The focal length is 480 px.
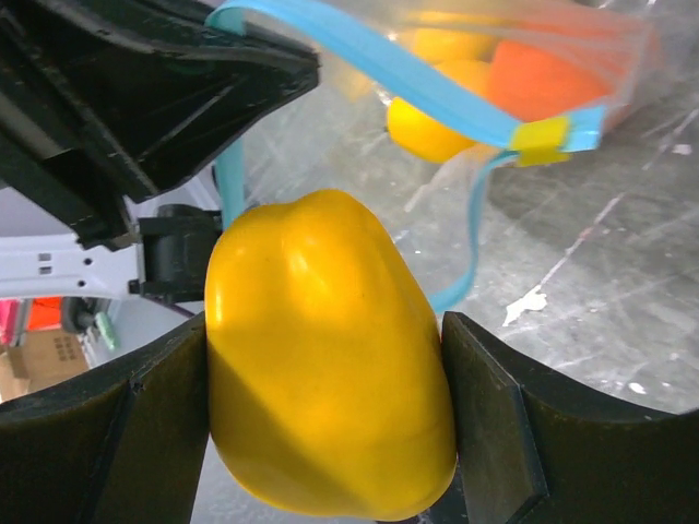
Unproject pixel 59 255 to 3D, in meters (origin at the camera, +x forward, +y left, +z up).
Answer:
(0.386, 0.236, 0.005)

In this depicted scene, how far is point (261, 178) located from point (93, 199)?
38.3 cm

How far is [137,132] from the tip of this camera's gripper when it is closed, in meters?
0.093

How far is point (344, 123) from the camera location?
0.445 metres

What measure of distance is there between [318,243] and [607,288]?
9.67 inches

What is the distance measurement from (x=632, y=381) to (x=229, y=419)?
26.4cm

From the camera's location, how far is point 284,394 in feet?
0.367

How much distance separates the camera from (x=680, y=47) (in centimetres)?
26.3

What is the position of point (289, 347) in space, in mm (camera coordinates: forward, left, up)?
(113, 14, -20)

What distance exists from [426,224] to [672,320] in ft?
0.594

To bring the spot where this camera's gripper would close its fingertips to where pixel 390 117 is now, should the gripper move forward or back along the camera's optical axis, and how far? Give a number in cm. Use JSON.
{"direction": "forward", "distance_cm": 18.2}

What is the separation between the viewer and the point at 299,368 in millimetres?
112

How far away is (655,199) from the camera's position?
0.899ft

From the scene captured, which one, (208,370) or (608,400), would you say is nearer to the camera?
(608,400)

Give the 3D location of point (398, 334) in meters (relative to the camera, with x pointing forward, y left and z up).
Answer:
(0.114, -0.012, -0.017)

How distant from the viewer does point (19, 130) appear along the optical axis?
128 mm

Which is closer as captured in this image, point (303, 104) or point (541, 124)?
point (541, 124)

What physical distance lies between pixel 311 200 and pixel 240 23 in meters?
0.078

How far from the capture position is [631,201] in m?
0.282

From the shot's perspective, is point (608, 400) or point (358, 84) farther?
point (358, 84)

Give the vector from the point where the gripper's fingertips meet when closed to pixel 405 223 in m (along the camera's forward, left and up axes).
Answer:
(0.249, -0.051, 0.051)

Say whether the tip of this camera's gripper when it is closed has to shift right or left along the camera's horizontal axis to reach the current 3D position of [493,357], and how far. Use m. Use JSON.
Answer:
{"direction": "right", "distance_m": 0.034}

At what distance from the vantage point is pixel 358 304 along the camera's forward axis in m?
0.113

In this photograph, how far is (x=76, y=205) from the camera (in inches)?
6.00

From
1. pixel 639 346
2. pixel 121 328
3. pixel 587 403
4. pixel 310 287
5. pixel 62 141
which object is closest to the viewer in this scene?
pixel 587 403

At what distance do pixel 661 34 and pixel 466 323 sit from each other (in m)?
0.256

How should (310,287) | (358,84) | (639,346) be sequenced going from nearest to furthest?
(310,287) → (639,346) → (358,84)
